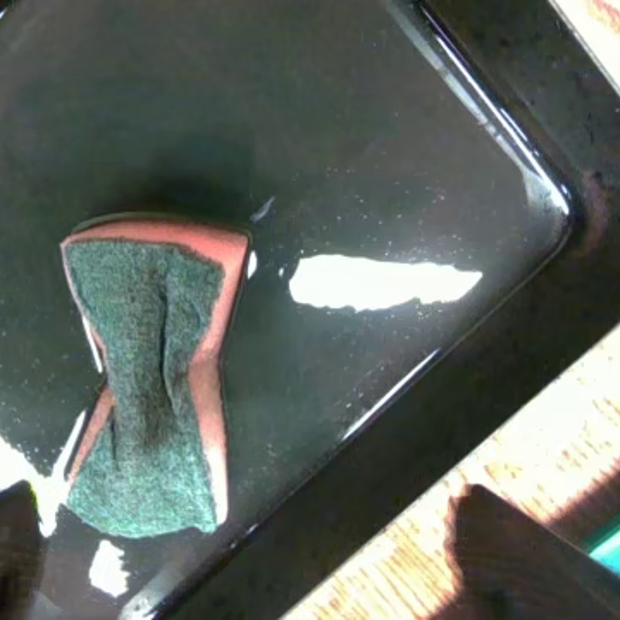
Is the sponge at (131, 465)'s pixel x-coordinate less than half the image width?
Yes.
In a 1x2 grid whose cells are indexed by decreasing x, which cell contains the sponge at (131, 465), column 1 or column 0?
Column 1.
